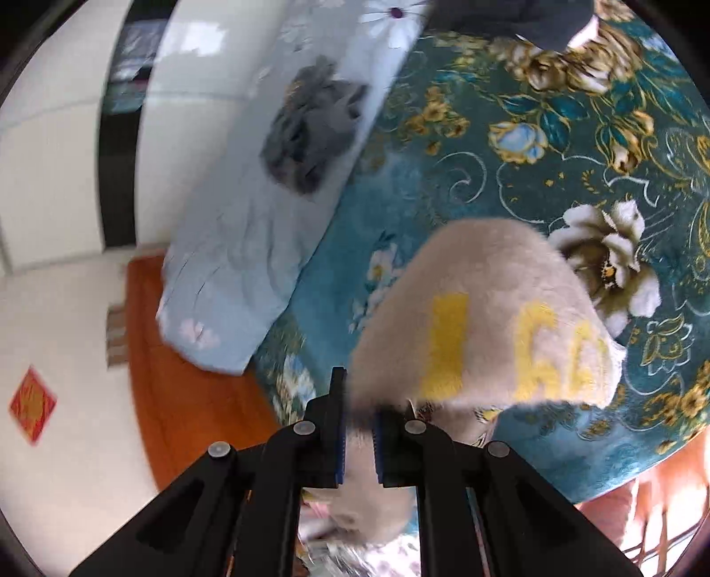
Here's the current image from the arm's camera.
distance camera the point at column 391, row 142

42.5 cm.

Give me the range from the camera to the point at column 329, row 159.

49.6 cm.

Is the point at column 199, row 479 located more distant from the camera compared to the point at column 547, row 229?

No.

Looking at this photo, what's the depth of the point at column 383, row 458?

7.0 cm.

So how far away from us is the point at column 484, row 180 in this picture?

30.1 cm.

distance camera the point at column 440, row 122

33.3 cm.

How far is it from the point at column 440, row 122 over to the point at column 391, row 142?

11.3 cm.

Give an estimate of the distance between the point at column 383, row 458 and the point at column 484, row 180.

34.8 cm.

